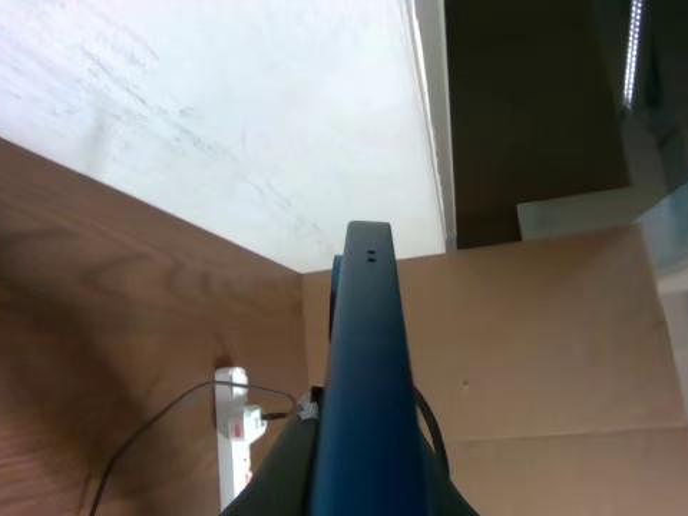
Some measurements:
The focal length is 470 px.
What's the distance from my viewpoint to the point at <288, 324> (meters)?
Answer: Approximately 1.026 meters
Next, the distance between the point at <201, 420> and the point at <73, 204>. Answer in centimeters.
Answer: Approximately 33.3 centimeters
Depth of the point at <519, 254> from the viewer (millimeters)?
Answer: Approximately 1002 millimeters
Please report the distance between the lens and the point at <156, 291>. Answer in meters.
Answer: Approximately 0.585 meters
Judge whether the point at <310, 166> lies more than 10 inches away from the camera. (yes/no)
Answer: Yes
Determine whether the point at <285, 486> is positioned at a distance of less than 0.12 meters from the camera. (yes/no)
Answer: Yes
